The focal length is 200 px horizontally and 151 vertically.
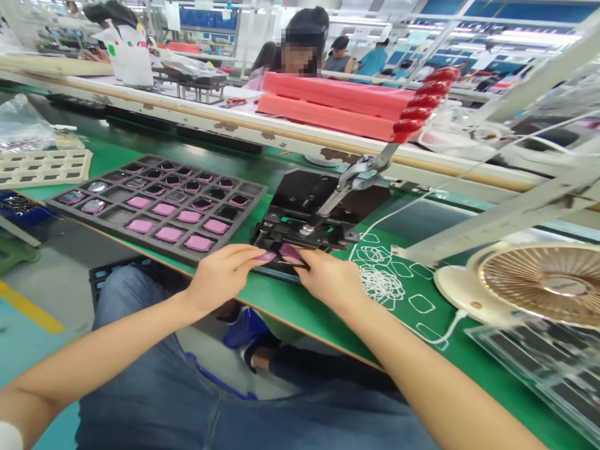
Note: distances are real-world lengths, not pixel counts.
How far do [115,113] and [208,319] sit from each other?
1.386m

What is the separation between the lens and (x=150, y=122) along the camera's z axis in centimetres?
75.4

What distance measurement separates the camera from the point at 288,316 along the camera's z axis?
0.366m

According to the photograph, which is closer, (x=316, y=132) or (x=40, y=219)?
(x=316, y=132)

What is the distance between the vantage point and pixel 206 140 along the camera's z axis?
84.6cm

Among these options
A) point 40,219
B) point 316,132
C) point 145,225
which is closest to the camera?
point 145,225

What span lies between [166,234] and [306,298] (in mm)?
314

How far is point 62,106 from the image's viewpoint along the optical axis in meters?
0.726

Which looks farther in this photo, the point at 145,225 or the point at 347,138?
the point at 347,138

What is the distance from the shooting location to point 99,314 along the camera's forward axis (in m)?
0.329

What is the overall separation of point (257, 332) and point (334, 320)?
371 mm

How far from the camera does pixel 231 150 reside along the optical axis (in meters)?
0.858

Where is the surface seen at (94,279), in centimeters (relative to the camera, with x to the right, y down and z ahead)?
(-91.7, 34.5, 66.5)

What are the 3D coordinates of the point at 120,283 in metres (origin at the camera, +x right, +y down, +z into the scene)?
(-0.430, 0.198, 0.379)

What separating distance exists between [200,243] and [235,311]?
0.569 m

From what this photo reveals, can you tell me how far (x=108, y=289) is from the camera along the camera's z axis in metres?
0.361

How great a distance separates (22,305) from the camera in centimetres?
54.2

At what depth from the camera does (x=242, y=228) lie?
44.8 centimetres

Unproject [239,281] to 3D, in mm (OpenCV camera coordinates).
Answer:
(-88, 112, 290)

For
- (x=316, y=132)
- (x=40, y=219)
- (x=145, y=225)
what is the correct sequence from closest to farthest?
(x=145, y=225)
(x=316, y=132)
(x=40, y=219)

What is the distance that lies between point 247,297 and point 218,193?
1.104 ft

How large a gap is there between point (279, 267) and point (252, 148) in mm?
710
